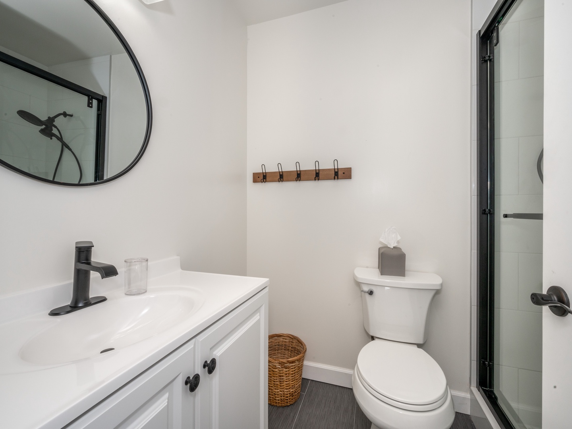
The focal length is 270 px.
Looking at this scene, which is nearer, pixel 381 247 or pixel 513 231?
pixel 513 231

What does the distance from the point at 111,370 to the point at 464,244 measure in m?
1.73

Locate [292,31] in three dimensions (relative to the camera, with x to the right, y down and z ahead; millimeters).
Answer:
(41, -1287, 1901)

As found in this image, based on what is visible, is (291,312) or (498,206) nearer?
(498,206)

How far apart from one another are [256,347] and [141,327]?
16.4 inches

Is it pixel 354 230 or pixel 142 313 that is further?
pixel 354 230

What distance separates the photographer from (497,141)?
1.37 meters

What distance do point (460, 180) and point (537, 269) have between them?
2.30ft

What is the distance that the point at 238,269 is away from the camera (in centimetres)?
186

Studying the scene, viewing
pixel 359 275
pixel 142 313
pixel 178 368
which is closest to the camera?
pixel 178 368

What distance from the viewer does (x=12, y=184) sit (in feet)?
2.32

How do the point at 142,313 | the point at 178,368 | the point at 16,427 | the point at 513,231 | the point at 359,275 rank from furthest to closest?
the point at 359,275
the point at 513,231
the point at 142,313
the point at 178,368
the point at 16,427

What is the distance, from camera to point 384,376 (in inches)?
45.6

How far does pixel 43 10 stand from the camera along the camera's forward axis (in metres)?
0.80

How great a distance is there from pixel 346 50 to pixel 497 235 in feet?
4.65

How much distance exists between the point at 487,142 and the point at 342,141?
30.7 inches

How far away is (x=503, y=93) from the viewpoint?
51.2 inches

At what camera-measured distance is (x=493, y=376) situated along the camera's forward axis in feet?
4.56

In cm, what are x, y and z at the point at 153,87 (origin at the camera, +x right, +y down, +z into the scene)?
(-57, -55, 116)

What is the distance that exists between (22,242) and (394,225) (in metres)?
1.68

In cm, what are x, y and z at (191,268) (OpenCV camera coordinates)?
(-48, 27, 137)

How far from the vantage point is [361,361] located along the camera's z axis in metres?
1.27

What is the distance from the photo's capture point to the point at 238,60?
1.88 meters
